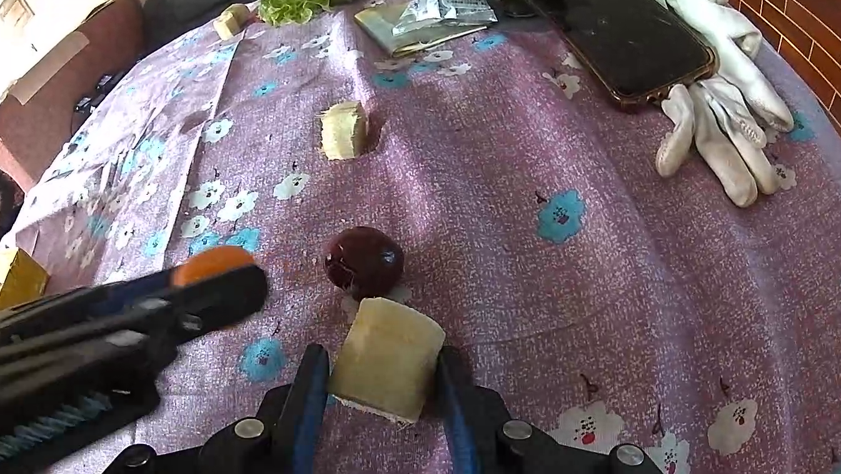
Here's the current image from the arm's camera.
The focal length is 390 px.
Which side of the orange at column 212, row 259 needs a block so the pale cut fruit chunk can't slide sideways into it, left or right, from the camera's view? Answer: right
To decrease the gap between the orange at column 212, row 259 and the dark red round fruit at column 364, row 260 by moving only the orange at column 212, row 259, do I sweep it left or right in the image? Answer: right
